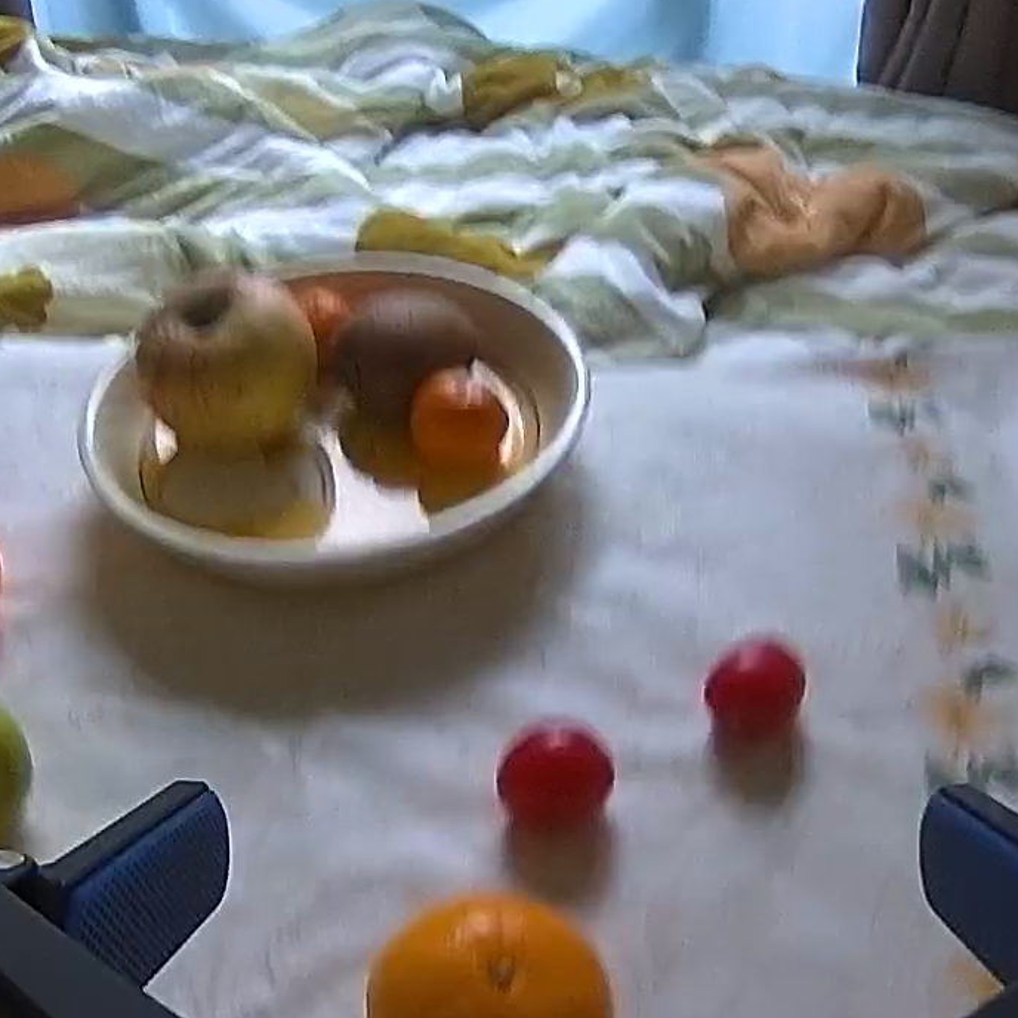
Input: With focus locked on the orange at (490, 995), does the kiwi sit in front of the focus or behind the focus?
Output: Behind the focus
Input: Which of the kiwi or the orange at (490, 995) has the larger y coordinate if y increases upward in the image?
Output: The kiwi
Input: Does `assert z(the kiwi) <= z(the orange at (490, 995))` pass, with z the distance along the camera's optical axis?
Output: No
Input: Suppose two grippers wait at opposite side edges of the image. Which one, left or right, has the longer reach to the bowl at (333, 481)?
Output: Right
